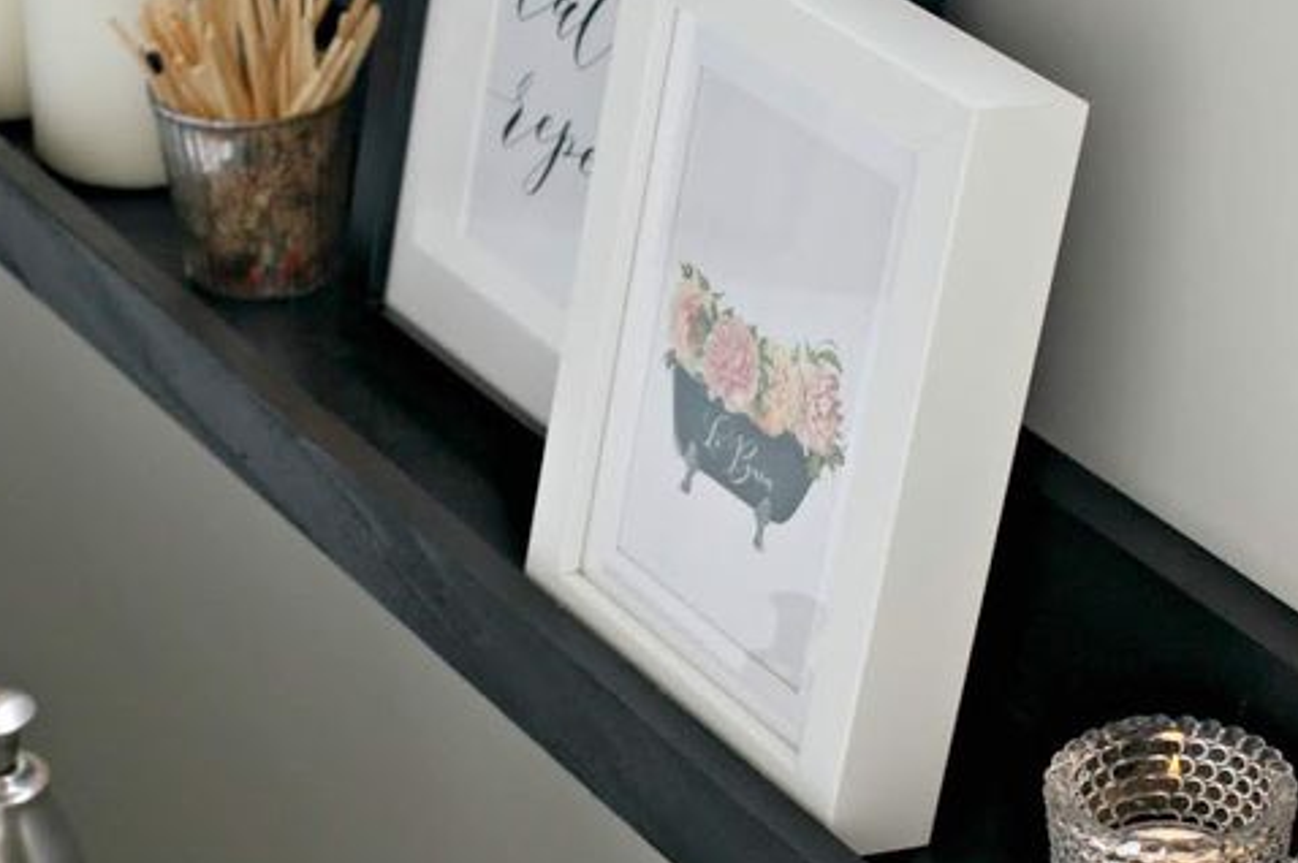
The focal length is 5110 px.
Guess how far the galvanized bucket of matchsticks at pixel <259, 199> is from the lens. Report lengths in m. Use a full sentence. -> Relative to the camera, the galvanized bucket of matchsticks at pixel <259, 199> sits at a depth of 1.465 meters.
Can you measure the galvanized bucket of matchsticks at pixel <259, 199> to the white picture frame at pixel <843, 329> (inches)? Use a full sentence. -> The segment joining the galvanized bucket of matchsticks at pixel <259, 199> and the white picture frame at pixel <843, 329> has a length of 10.3 inches.
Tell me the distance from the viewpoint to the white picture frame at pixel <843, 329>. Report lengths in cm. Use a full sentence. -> The white picture frame at pixel <843, 329> lies at roughly 126.2 centimeters from the camera.
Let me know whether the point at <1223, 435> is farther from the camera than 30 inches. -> Yes
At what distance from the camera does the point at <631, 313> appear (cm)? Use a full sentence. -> The point at <631, 313> lies at roughly 132.9 centimeters from the camera.
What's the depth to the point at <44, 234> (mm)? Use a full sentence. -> The depth of the point at <44, 234> is 1523 millimeters.
